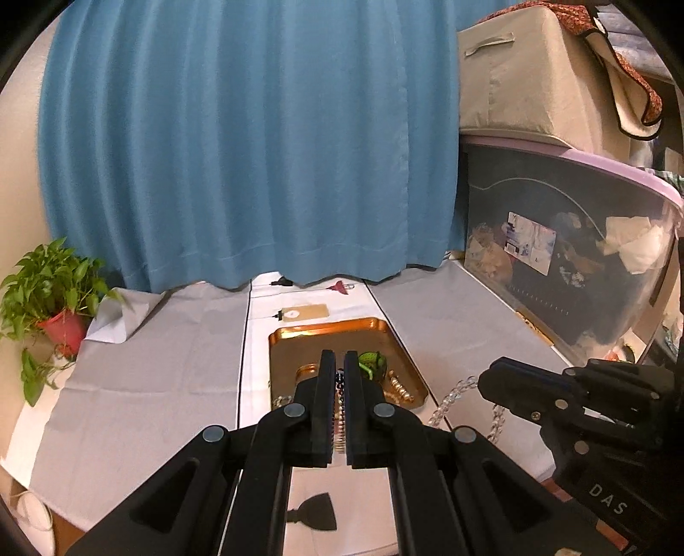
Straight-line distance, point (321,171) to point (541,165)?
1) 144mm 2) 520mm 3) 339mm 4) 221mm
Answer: 2) 520mm
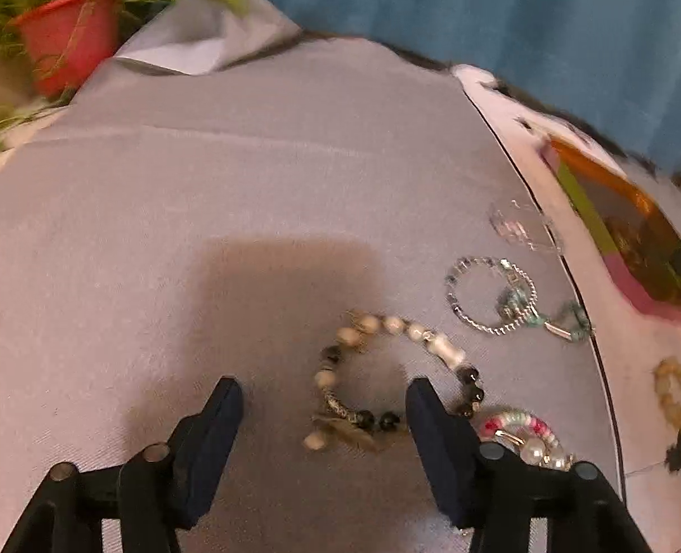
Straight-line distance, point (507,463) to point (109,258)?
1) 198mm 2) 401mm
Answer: 1) 198mm
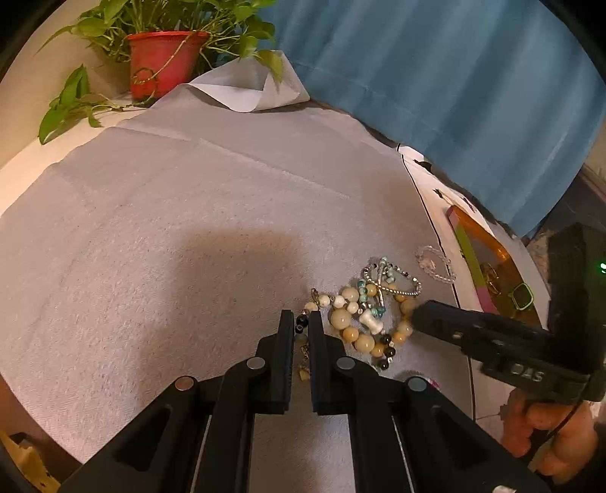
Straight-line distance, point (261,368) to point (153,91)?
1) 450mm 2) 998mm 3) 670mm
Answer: 1) 450mm
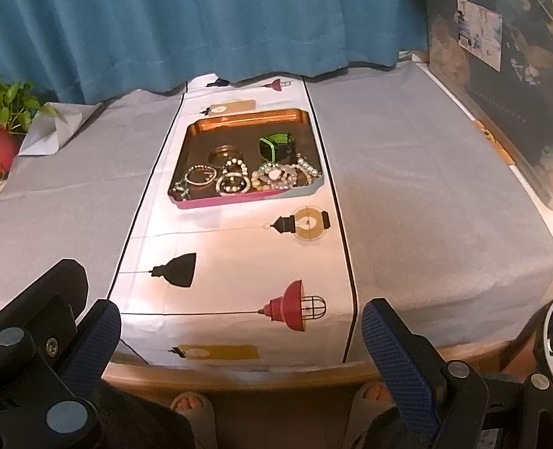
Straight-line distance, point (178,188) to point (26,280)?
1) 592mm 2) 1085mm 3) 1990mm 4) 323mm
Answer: 4) 323mm
